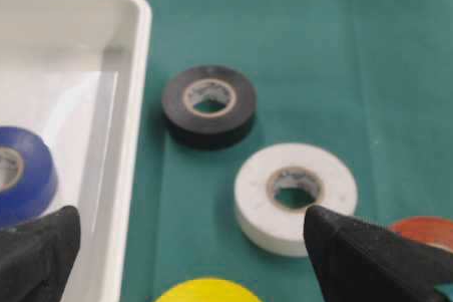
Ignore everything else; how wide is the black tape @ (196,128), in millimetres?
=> About 64 mm.
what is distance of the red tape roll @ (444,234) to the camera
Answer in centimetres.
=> About 37.4 cm.
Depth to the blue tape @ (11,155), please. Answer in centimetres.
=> About 41.9 cm.
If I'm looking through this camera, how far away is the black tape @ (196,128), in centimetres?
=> About 43.4 cm.
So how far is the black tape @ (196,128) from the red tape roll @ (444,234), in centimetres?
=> About 17.0 cm.
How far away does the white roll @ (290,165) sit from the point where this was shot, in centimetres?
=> About 41.2 cm.
